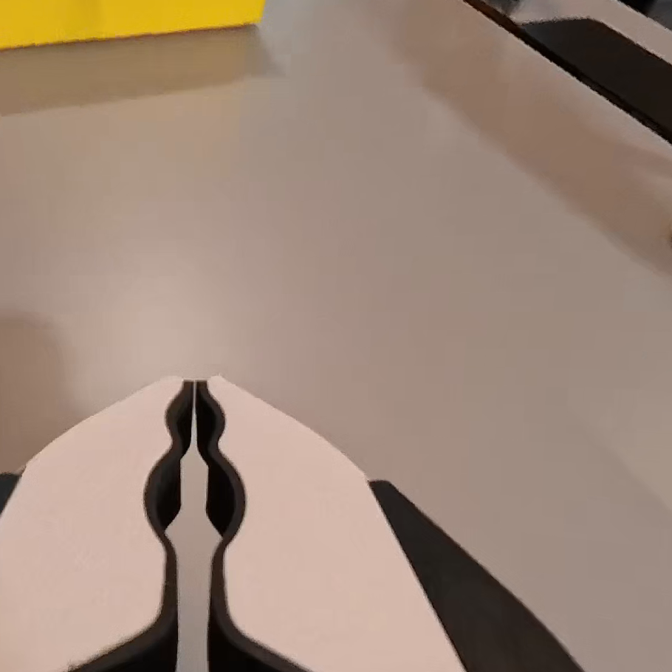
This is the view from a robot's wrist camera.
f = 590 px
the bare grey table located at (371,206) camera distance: 37.2cm
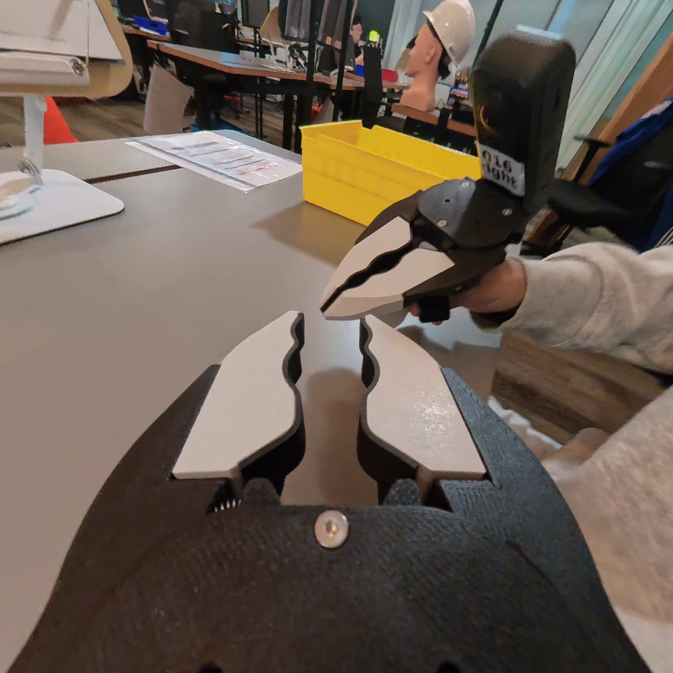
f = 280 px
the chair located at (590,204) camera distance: 165.0cm
